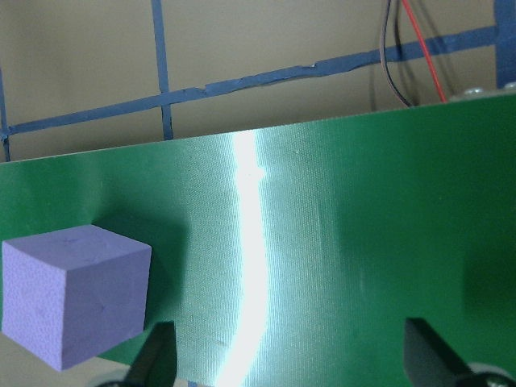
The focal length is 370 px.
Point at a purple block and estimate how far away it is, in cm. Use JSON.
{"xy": [76, 281], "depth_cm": 20.3}
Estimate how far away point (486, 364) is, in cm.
15.7
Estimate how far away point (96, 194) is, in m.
0.26
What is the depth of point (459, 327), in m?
0.16
